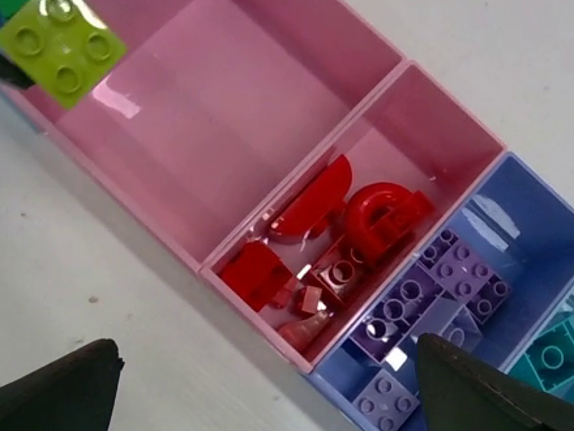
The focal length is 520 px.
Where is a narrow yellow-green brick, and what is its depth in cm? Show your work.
Location: (56, 39)
Edges: (29, 74), (93, 13)
Apparent size = √((93 − 29)² + (74 − 13)²) = 88 px
Actual size ≈ 3.1 cm
Distance = focal length × actual size ÷ apparent size = 520 × 3.1 ÷ 88 = 18.3 cm
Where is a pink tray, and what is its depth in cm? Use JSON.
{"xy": [251, 79], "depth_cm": 34.5}
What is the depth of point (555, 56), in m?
0.37
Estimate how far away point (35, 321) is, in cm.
31.5
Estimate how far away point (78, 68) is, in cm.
18.0
